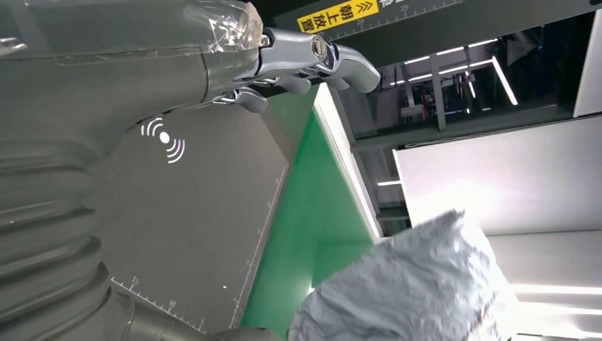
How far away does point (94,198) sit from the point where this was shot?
212 millimetres
